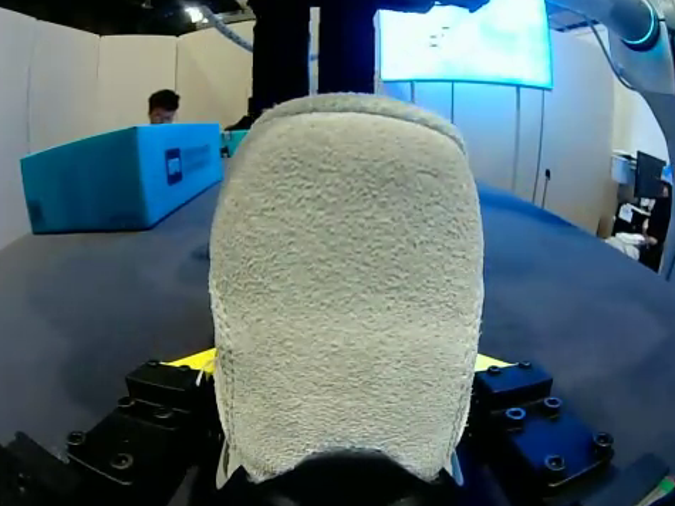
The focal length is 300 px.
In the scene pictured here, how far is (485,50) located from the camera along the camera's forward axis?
1.213 meters

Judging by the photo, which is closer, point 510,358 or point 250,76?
point 510,358

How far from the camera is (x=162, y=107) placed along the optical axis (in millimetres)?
1416

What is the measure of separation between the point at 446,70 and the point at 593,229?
6.688ft

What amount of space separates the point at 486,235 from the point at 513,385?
0.312 metres

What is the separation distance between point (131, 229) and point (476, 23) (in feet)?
5.935

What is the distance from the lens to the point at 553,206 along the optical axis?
204.2 centimetres

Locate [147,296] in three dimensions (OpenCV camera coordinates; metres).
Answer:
(-0.154, 0.037, 0.207)

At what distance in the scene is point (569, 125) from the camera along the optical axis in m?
1.767

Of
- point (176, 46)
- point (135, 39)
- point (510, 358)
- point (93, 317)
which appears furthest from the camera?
point (176, 46)

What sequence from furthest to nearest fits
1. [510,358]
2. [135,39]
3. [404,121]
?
[135,39] > [510,358] > [404,121]

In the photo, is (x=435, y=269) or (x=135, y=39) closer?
(x=435, y=269)

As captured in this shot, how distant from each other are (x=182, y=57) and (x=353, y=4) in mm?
2951

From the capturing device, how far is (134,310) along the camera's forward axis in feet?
0.616

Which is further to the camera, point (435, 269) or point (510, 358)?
point (510, 358)

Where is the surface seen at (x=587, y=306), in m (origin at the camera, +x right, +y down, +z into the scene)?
(0.208, 0.049, 0.184)

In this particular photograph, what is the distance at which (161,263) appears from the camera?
26.2 cm

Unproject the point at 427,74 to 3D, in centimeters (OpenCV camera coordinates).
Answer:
(52.6, -103.8, 148.2)

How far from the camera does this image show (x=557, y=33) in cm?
148.5

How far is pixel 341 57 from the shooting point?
9.1 centimetres

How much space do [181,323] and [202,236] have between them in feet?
0.571

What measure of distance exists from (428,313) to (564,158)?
271.8 cm

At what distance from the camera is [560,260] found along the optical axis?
26.5cm
